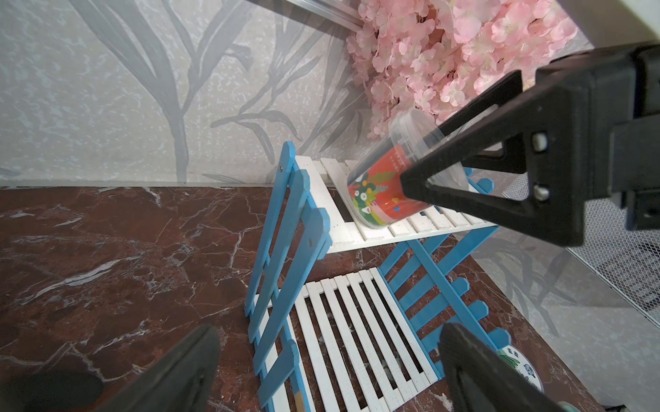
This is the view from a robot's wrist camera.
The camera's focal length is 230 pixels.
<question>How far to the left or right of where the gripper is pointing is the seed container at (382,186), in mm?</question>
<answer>37 millimeters to the right</answer>
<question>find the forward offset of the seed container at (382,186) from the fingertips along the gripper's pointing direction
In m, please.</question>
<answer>about 0.085 meters</answer>
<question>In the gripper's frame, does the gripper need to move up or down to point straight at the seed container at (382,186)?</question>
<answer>up</answer>
